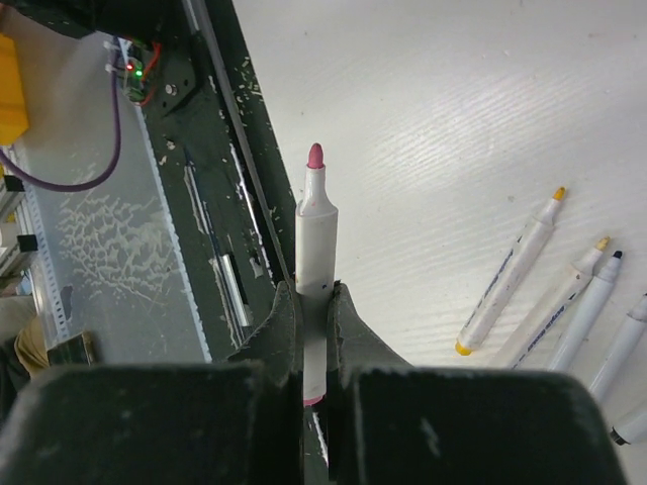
- depth reading for the spot at pixel (169, 360): 45 centimetres
- 3D dist the spot at pixel (368, 183) to the spot at pixel (47, 337): 68 centimetres
- distance from camera to the spot at pixel (35, 208): 65 centimetres
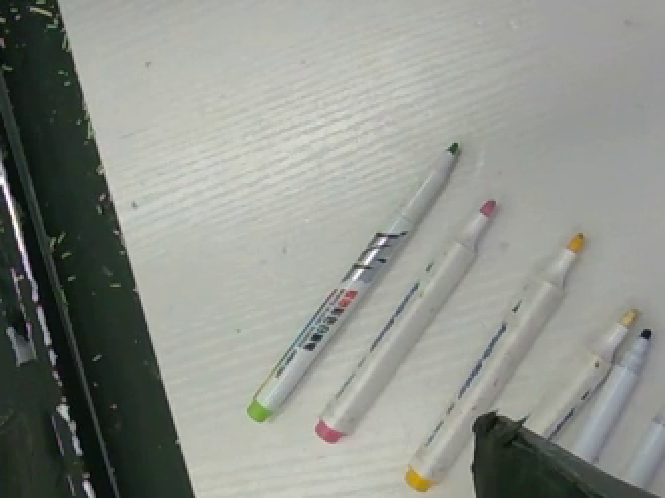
- depth reading for the spot at pixel (362, 35): 32 centimetres
- 3D dist the spot at pixel (207, 440) to the spot at pixel (459, 183): 15 centimetres
- distance from camera to the spot at pixel (207, 440): 32 centimetres
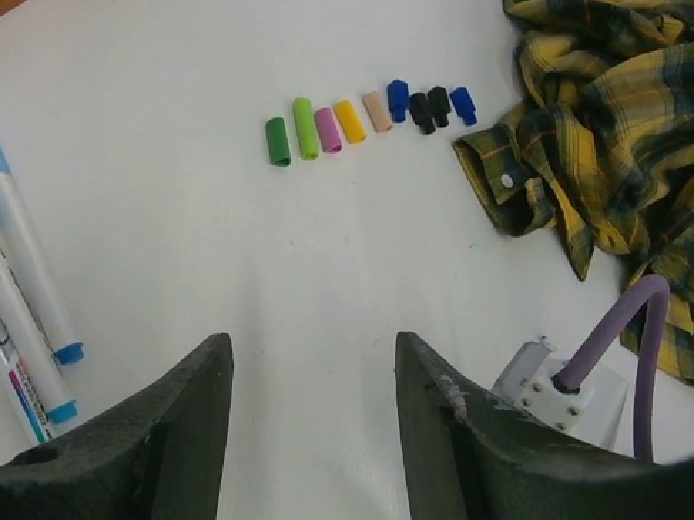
- depth reading for the spot at pixel (512, 17): 61 centimetres
- 3D dist the spot at pixel (201, 248) to the spot at pixel (358, 165): 14 centimetres
- distance from camera to the spot at pixel (337, 56): 42 centimetres
